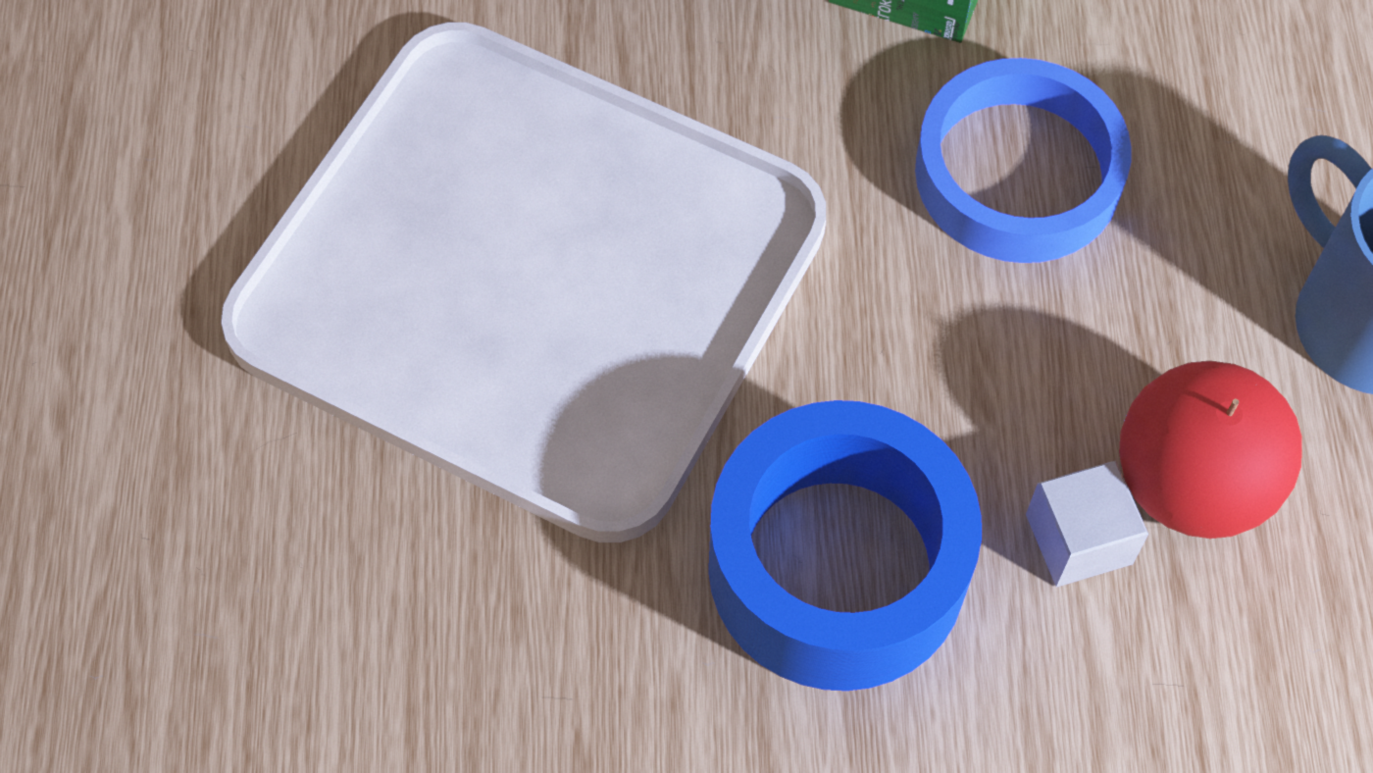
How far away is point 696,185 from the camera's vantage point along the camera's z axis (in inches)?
37.47

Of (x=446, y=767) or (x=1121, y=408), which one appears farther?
(x=1121, y=408)

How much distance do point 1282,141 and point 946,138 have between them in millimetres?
153

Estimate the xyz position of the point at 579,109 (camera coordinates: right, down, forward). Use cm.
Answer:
(-4.9, -12.7, 97.0)

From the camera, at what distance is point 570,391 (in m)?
0.905

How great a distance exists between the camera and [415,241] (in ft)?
3.075

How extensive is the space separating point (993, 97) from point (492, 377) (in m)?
0.265

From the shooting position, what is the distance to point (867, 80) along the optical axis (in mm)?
982

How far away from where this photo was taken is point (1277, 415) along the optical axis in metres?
0.837

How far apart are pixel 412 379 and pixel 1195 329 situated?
1.118 feet

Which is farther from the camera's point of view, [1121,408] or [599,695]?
[1121,408]

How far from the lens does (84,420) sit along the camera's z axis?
0.900 m

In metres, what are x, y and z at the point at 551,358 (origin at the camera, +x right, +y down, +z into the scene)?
(-0.058, -0.012, 0.912)

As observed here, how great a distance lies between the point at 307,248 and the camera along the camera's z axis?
93.5cm

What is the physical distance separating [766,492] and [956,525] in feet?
0.267

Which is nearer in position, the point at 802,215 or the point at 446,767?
the point at 446,767

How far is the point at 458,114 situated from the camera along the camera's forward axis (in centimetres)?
96.8
